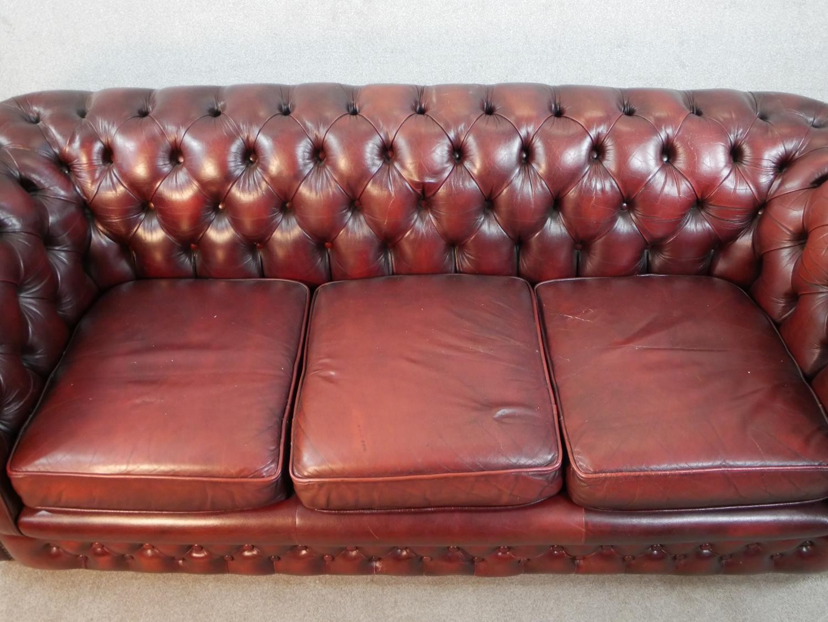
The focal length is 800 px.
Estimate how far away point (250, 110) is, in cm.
177.0
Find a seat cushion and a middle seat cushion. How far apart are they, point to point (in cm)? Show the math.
Seat cushion: at (167, 399), depth ≈ 157.3 cm
Middle seat cushion: at (425, 396), depth ≈ 156.8 cm
Offset in the image plane ≈ 50.5 cm
Depth offset = 157.3 - 156.8 = 0.5 cm
Distance = √(offset in the image plane² + depth offset²) = √(50.5² + 0.5²) = 50.5 cm
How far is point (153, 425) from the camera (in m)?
1.53
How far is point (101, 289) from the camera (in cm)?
187.1
